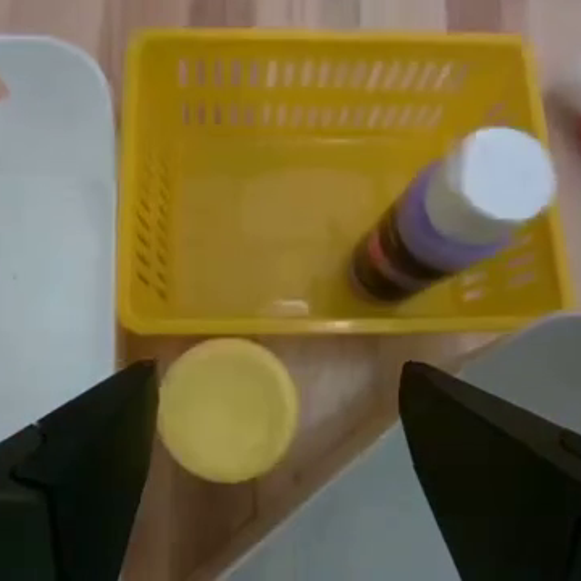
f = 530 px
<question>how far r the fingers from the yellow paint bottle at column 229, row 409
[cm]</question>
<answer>approximately 1.8 centimetres</answer>
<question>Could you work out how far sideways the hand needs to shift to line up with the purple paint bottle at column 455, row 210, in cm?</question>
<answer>5.1 centimetres to the right</answer>
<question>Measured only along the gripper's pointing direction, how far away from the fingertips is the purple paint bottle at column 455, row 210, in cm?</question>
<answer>approximately 4.6 centimetres</answer>
